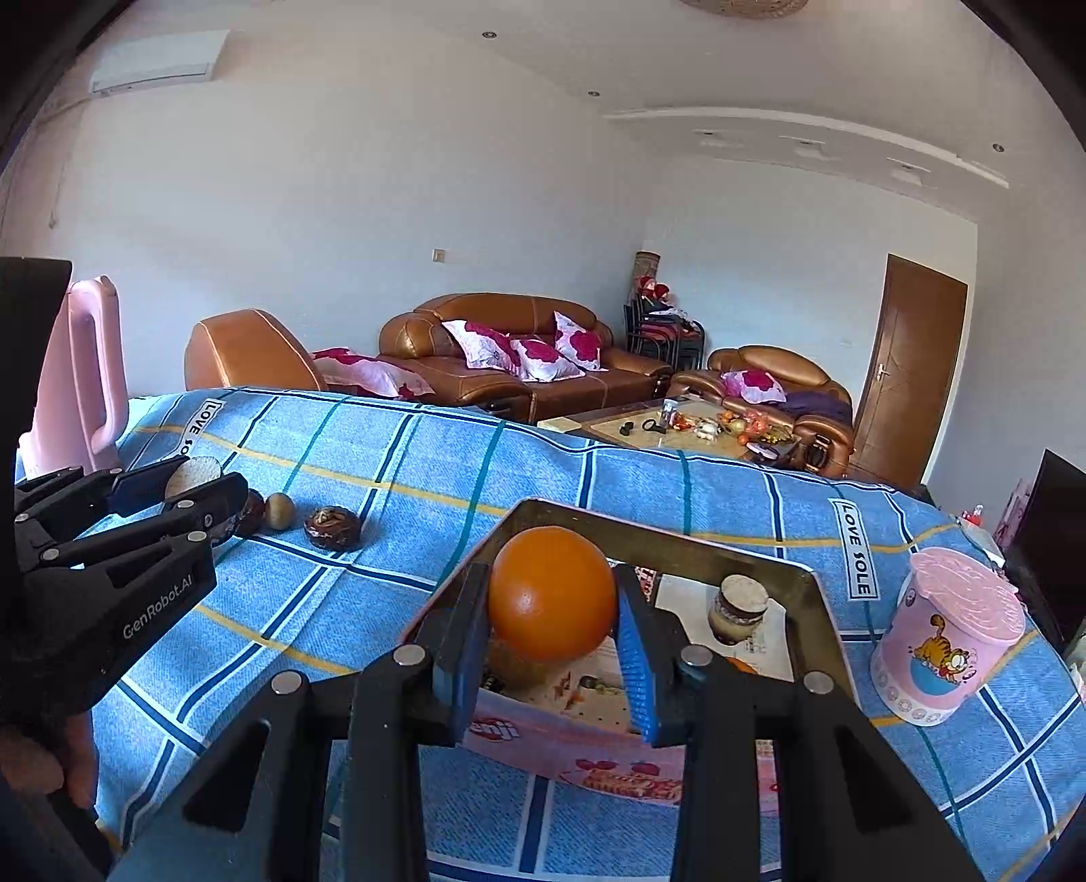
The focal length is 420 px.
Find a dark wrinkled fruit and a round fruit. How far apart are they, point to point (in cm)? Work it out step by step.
Dark wrinkled fruit: at (333, 528), depth ≈ 25.2 cm
Round fruit: at (552, 604), depth ≈ 9.8 cm
Difference in the image plane ≈ 14.5 cm
Depth difference = 25.2 − 9.8 = 15.4 cm
Distance = √(difference in the image plane² + depth difference²) = √(14.5² + 15.4²) = 21.2 cm
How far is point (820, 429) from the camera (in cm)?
255.5
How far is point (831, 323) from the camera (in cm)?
309.2
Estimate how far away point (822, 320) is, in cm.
313.5
